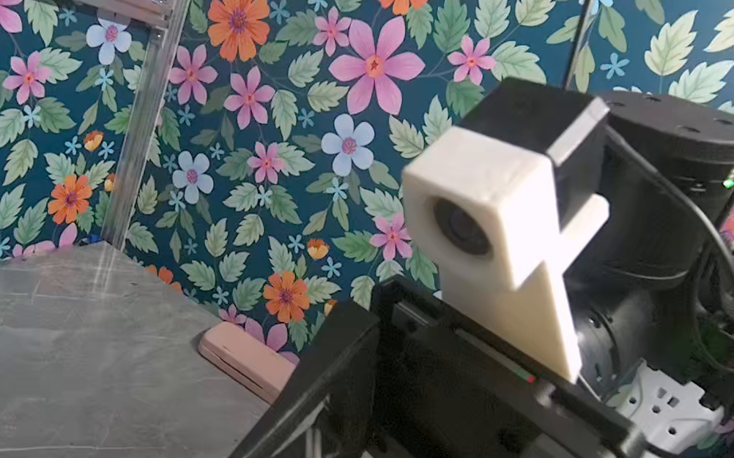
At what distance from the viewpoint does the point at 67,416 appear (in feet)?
1.691

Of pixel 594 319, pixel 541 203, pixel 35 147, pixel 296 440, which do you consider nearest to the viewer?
pixel 541 203

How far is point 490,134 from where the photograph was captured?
0.128 meters

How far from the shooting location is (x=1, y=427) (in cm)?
46.7

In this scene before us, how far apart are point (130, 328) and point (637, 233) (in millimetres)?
678

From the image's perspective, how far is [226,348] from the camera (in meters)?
0.702

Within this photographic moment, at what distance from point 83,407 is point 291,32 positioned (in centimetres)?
57.9

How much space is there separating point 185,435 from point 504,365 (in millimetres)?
514

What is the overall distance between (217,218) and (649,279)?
0.762 m

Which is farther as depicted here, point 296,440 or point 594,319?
point 594,319

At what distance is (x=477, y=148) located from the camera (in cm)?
12.6

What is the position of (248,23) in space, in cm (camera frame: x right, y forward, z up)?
(-19.8, 79.3, 31.5)

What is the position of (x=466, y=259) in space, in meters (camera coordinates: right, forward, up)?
(0.026, 0.138, -0.008)

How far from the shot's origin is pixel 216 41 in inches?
32.05

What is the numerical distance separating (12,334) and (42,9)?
0.406 metres

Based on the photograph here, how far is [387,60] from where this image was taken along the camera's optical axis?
0.738m

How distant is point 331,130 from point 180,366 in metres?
0.402

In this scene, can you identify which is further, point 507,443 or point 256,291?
point 256,291

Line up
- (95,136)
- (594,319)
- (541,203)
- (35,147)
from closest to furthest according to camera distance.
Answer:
1. (541,203)
2. (594,319)
3. (35,147)
4. (95,136)

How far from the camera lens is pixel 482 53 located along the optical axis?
0.699 meters

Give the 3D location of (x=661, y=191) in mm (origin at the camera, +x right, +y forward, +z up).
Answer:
(107, 194, 13)

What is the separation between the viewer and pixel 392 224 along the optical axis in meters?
0.775

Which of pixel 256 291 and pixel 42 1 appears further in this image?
pixel 256 291
